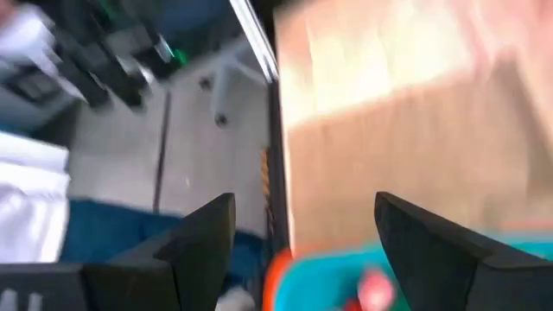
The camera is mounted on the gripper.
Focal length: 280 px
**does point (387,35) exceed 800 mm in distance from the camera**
no

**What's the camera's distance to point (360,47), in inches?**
Its depth is about 13.3 in.

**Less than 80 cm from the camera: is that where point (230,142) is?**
no

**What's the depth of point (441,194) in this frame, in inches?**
Point (441,194) sits about 9.6 in away.

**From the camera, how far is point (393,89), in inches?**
I'd say 11.8 in.

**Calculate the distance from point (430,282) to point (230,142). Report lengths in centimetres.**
Just about 159.1 cm.

